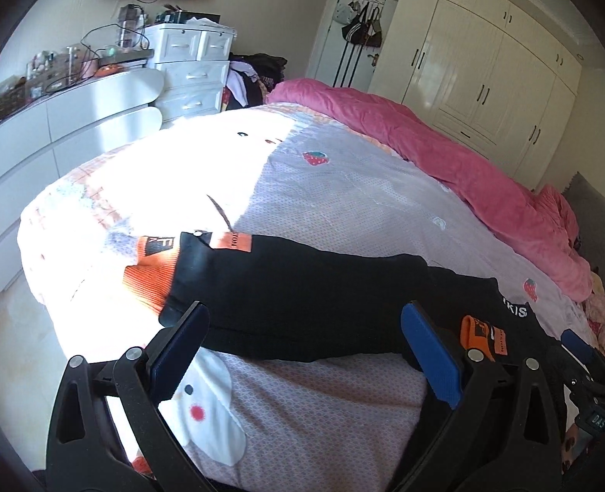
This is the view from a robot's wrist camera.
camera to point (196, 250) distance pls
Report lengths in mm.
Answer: Maybe 204 mm.
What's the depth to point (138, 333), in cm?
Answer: I'd estimate 15.2 cm.
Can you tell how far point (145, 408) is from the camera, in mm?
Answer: Estimated at 41 mm.
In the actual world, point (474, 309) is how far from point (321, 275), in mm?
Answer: roughly 230 mm
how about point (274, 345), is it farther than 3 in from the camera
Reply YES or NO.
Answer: YES.
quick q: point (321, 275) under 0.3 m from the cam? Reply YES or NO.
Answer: YES.
